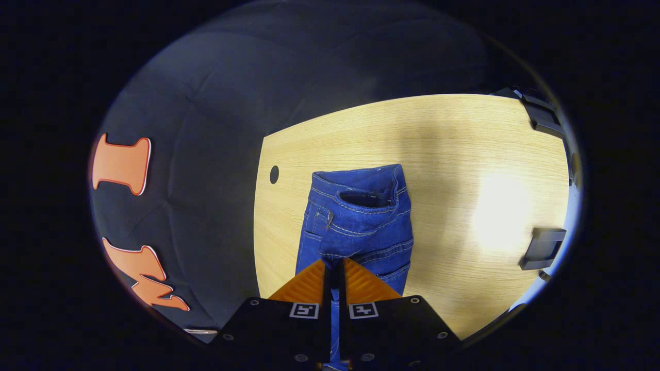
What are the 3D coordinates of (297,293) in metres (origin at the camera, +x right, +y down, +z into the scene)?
(-0.021, 0.073, 0.082)

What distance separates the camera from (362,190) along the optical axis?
0.244 metres

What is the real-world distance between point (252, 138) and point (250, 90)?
220 millimetres

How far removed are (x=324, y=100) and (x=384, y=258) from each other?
67.8cm

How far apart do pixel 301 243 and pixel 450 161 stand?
1.105 feet

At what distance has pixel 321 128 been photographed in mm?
361

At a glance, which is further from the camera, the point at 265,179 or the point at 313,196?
the point at 265,179

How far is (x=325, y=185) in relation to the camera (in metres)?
0.305

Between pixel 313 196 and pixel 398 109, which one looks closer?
pixel 398 109

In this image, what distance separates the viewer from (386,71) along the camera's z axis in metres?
0.504

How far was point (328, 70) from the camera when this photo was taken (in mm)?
484

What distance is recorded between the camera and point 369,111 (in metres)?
0.267

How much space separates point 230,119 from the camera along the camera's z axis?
43.9 cm

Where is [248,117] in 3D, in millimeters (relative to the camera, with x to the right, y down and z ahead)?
(-312, -310, 517)

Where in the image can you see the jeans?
[358, 217]

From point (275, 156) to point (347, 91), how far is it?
446 mm

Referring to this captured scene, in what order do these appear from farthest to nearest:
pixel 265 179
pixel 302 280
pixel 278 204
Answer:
pixel 265 179 > pixel 278 204 > pixel 302 280

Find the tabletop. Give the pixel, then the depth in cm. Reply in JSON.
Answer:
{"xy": [464, 155], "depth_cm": 15.3}

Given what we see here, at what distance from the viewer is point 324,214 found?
300 millimetres
